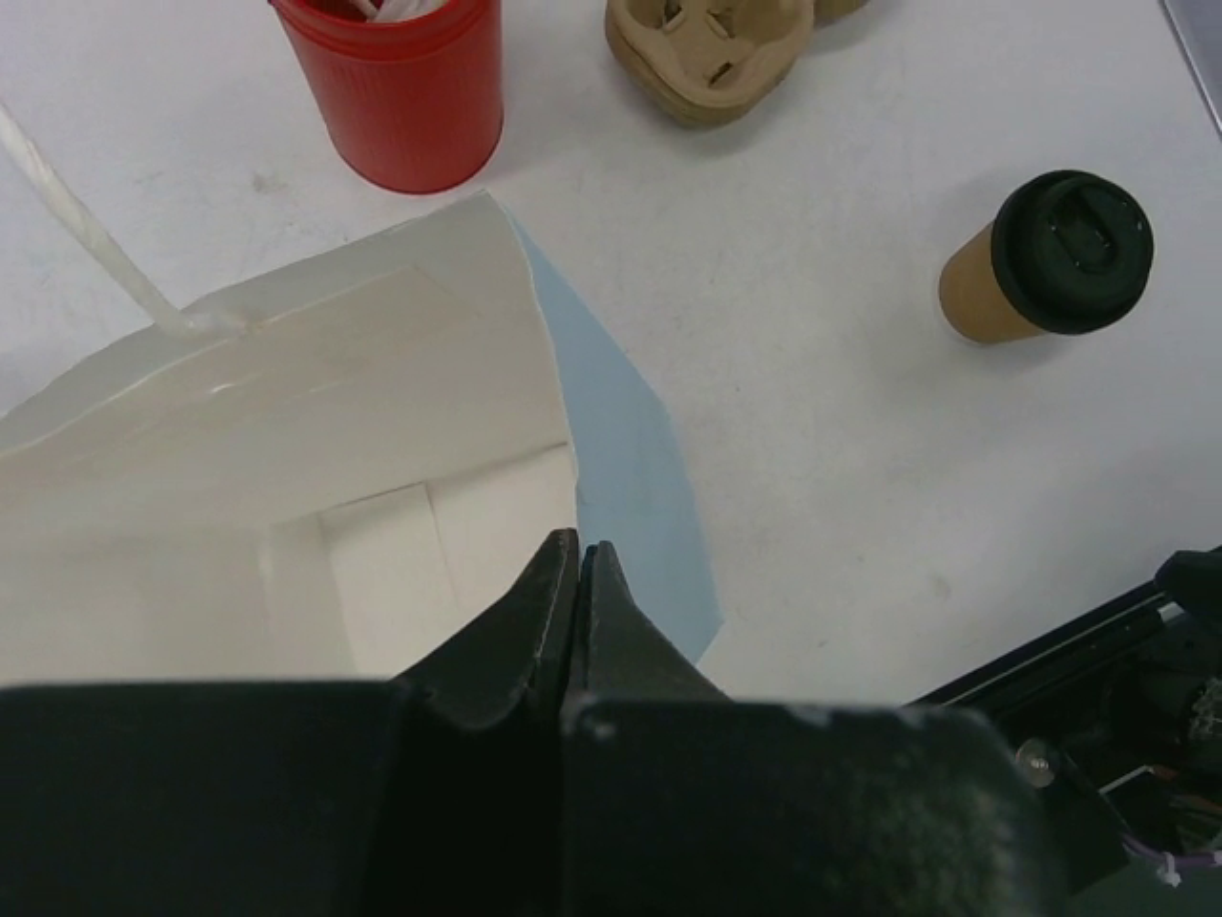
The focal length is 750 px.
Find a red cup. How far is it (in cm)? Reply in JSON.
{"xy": [405, 90], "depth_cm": 34.7}
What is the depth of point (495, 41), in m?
0.367
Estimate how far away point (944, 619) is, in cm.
47.0
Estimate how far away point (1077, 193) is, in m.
0.391
